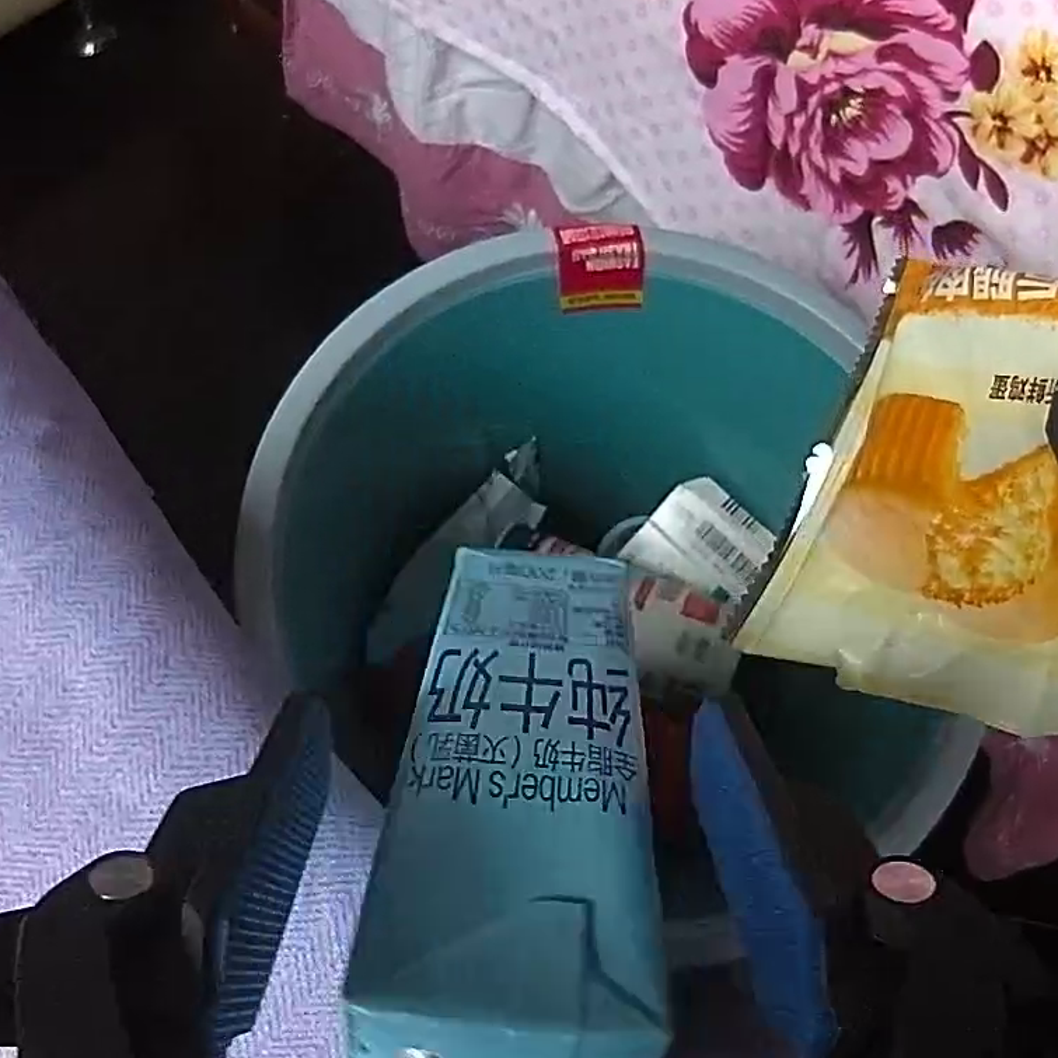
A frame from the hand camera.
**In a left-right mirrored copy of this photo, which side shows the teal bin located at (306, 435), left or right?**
right

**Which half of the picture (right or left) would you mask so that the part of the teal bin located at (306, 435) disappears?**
left

